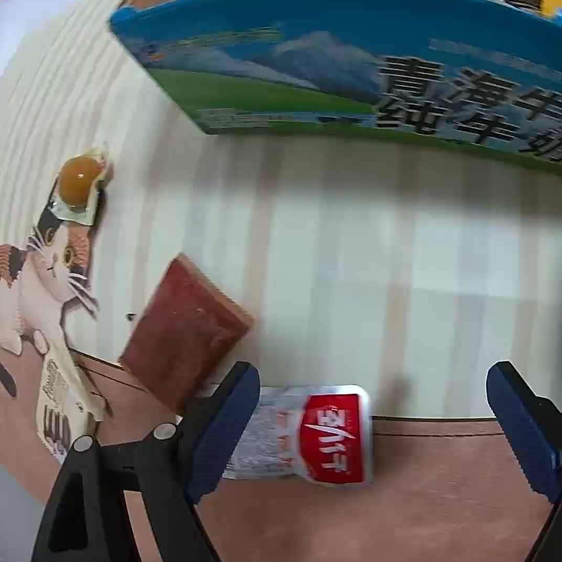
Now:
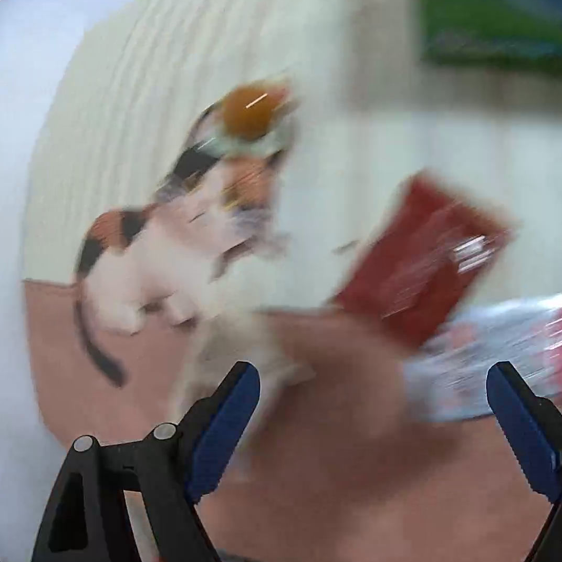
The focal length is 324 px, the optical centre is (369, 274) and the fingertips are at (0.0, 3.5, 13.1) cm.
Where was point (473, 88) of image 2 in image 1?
[248, 160]
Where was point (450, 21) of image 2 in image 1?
[203, 102]
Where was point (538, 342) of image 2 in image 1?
[277, 427]
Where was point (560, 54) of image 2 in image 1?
[337, 117]
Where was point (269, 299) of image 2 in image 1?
[86, 350]
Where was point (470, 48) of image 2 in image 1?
[237, 122]
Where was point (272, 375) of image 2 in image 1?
[89, 411]
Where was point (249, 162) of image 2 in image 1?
[79, 227]
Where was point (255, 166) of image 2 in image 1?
[81, 233]
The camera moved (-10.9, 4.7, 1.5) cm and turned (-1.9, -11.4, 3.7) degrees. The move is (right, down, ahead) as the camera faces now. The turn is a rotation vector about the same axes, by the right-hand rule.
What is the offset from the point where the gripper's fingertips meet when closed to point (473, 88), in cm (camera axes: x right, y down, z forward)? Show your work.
Match in image 1: (248, 160)
Lens distortion: too large to triangulate
Depth ≈ 17.5 cm
Right of the camera ≈ 6.6 cm
Down from the camera ≈ -11.9 cm
From the fingertips = (right, down, depth) - fingertips = (6.6, -11.9, 17.5) - (0.0, 3.5, 13.1) = (6.6, -15.4, 4.4) cm
Between the fingers? no
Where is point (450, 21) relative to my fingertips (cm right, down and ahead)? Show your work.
Match in image 1: (203, 102)
Lens distortion: too large to triangulate
Depth ≈ 14.3 cm
Right of the camera ≈ 4.7 cm
Down from the camera ≈ -14.9 cm
From the fingertips = (right, down, depth) - fingertips = (4.7, -14.9, 14.3) - (0.0, 3.5, 13.1) = (4.7, -18.4, 1.2) cm
Between the fingers? no
